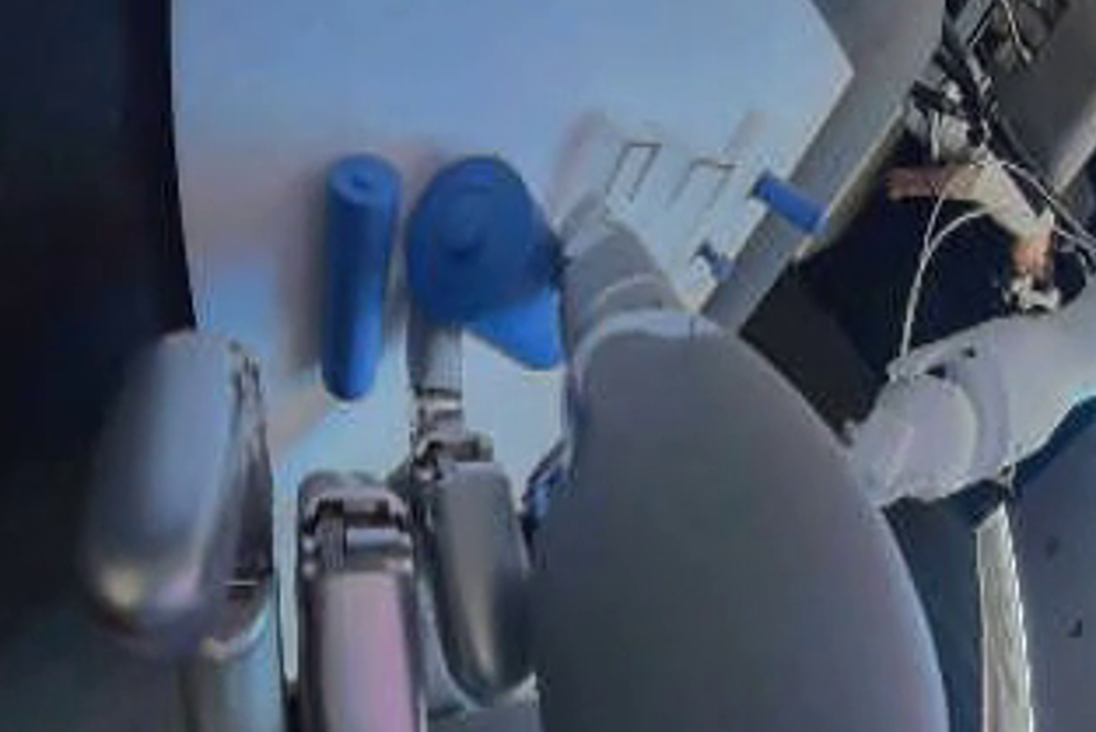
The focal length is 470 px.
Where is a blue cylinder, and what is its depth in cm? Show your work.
Pixel: (355, 264)
Endpoints: (339, 396), (366, 156)
Span in pixels = sqrt((366 - 339)^2 + (396 - 156)^2) = 242 px
Actual span ≈ 4.7 cm
Depth = focal length * actual span / span in pixels = 470 * 4.7 / 242 = 9.1 cm
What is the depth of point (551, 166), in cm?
13.1
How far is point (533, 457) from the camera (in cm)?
33.2
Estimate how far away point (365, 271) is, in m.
0.09
